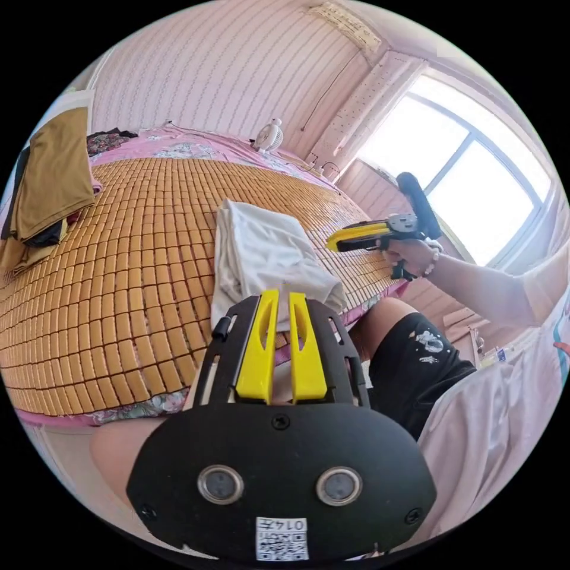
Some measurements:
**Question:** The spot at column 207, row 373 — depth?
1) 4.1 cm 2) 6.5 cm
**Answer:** 2

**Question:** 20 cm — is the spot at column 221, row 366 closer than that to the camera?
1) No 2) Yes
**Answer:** 2

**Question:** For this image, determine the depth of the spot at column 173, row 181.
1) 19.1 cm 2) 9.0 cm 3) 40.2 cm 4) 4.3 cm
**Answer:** 3

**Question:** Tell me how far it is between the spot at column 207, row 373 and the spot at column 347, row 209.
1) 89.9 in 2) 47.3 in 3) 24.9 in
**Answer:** 2

